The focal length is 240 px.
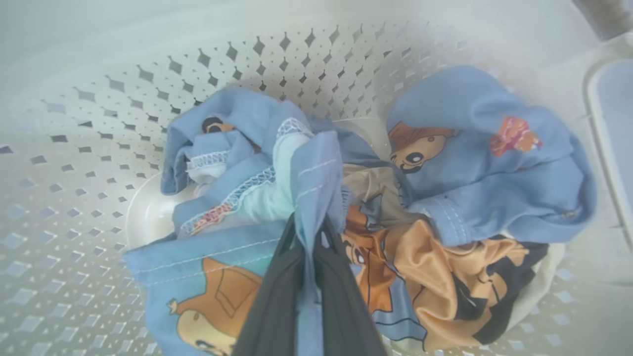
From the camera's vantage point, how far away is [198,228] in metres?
0.117

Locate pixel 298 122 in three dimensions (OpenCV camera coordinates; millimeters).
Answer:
(-8, -31, 112)

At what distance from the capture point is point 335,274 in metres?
0.070

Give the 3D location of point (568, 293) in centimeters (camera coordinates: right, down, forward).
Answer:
(14.3, 5.9, 12.8)

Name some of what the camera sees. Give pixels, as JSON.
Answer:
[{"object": "light blue garment", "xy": [316, 173]}]

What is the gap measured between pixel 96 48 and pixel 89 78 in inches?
0.64

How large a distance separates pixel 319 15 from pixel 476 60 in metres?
0.096

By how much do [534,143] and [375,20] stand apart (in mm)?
88

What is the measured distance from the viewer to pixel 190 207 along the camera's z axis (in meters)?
0.120

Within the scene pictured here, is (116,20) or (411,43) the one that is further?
(411,43)

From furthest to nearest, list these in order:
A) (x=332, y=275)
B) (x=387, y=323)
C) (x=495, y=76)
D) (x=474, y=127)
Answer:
(x=387, y=323) → (x=495, y=76) → (x=474, y=127) → (x=332, y=275)

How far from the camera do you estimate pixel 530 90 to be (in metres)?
0.130

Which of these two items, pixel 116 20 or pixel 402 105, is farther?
pixel 402 105

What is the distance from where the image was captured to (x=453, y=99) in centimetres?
11.6

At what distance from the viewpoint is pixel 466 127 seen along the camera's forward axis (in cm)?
11.4

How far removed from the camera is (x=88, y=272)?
0.419ft

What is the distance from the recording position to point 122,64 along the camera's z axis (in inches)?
3.72

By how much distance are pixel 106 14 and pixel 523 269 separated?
218 mm
